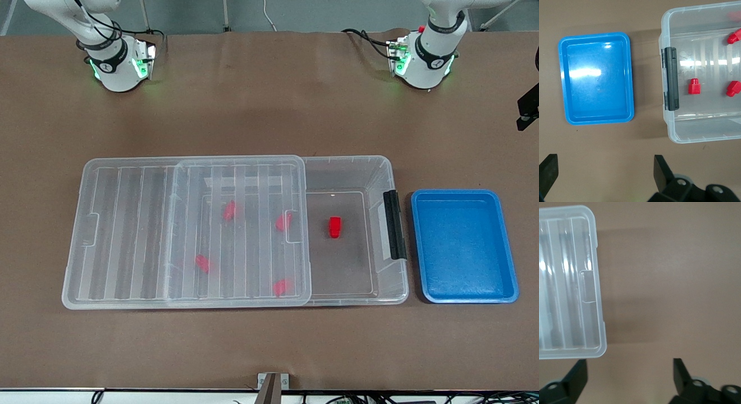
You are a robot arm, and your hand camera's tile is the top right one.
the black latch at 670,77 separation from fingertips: 14 in.
